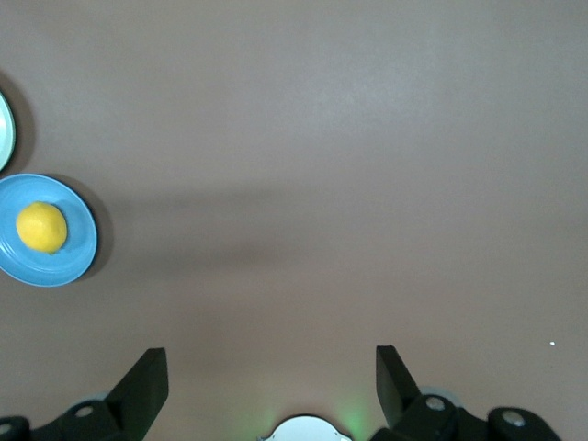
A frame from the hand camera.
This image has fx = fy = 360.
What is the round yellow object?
It looks like a lemon.
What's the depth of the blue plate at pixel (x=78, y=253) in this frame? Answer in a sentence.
I'd say 615 mm.
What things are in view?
A lemon, a blue plate, part of a teal dish, a white rounded object, and black gripper fingers.
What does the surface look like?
It is a plain, smooth, greyish-brown surface with a slight sheen.
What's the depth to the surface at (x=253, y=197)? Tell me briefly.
About 598 mm.
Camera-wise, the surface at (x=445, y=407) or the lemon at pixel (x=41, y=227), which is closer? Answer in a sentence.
It's the surface at (x=445, y=407).
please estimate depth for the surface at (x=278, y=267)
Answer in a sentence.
The surface at (x=278, y=267) sits about 625 mm away.
